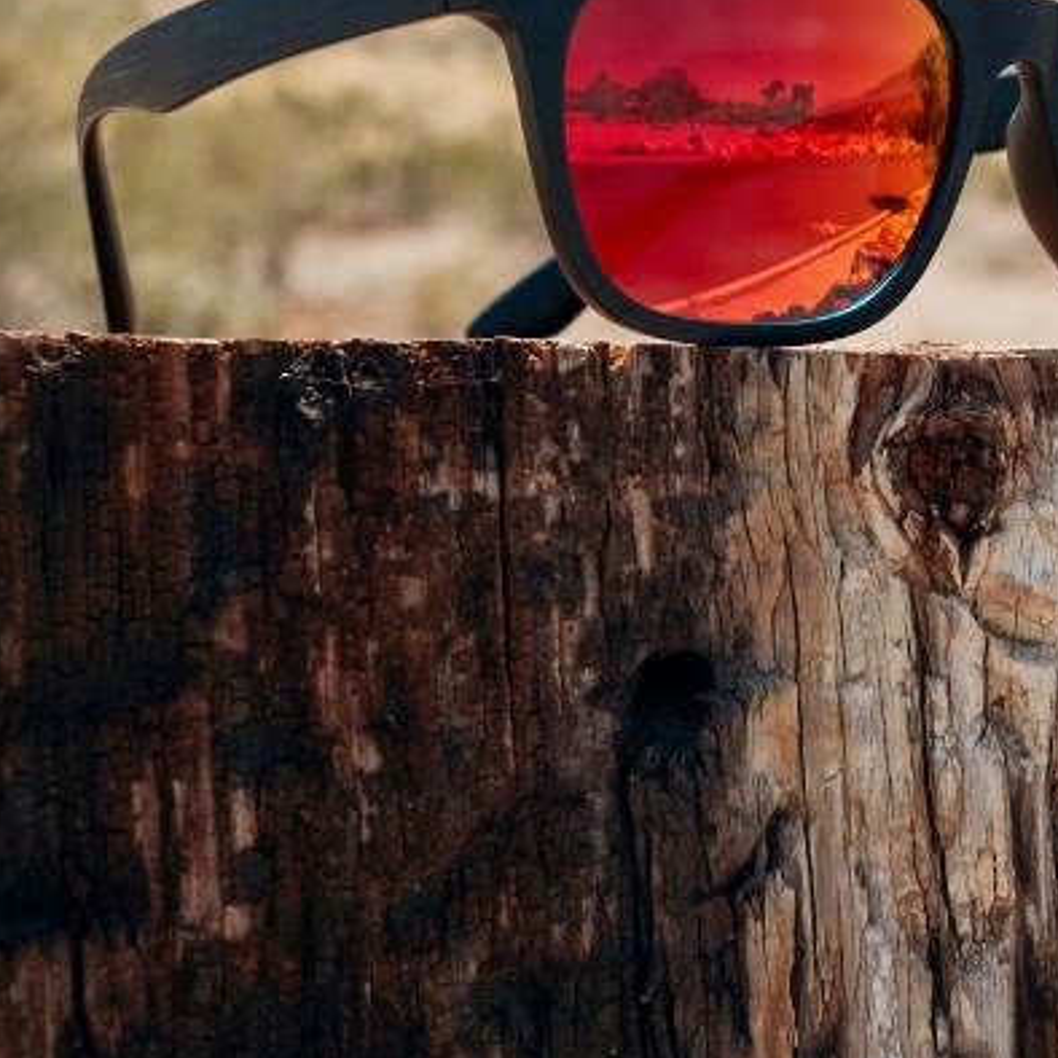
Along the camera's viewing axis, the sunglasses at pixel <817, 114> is 375 mm out.
